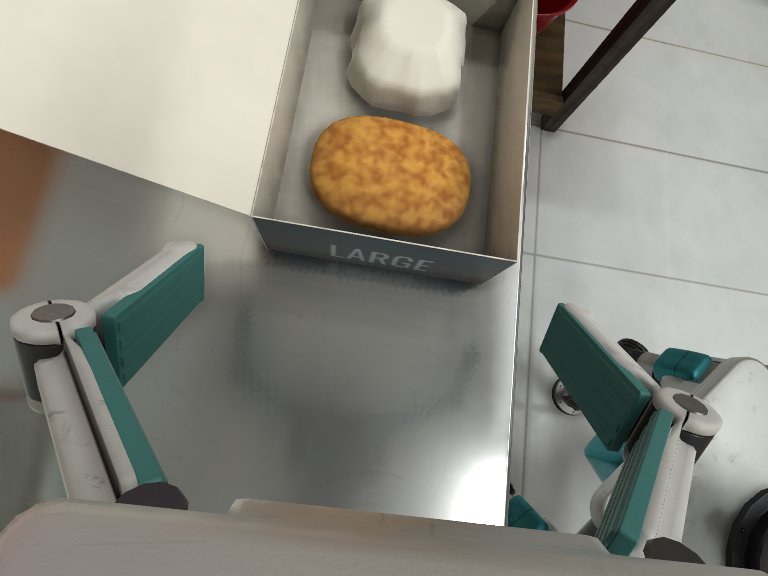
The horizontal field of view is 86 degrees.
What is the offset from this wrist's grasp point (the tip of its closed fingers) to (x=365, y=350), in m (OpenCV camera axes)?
(-0.009, 0.028, 0.048)

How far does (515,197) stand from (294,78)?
13.4 cm

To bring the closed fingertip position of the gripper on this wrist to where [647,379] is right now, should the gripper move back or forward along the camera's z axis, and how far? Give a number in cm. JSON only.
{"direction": "back", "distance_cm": 4.4}

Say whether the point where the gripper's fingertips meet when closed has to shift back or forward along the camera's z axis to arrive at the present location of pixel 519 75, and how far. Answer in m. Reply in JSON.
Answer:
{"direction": "forward", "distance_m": 0.055}

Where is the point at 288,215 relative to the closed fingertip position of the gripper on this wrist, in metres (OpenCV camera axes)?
(-0.053, -0.045, 0.057)

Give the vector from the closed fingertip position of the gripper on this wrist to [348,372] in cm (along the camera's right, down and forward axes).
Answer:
(-1.8, 3.9, 4.4)

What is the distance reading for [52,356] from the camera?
0.326 ft

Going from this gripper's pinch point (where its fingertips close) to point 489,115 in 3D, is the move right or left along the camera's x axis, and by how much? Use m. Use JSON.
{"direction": "right", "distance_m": 0.067}

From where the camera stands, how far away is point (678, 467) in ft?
0.342

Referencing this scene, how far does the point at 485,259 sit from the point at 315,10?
7.57 inches

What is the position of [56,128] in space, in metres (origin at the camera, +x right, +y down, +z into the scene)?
(-0.111, -0.054, 0.141)

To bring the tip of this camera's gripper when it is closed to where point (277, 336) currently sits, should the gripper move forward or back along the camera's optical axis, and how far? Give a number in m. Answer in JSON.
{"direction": "forward", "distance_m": 0.043}

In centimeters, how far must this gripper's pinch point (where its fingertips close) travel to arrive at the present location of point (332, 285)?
6.0

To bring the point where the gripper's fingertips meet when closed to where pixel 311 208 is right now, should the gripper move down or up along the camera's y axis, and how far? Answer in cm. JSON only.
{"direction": "up", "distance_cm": 4.9}

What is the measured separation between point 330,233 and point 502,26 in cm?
19.7

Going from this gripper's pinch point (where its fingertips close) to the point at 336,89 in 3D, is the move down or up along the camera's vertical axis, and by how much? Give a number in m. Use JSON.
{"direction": "up", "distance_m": 0.125}

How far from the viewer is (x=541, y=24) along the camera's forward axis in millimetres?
1040

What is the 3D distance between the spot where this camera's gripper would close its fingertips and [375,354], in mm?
57

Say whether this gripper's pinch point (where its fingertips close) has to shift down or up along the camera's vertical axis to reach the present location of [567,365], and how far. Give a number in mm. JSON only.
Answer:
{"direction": "down", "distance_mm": 25}

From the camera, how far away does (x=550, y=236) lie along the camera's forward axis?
1146 mm
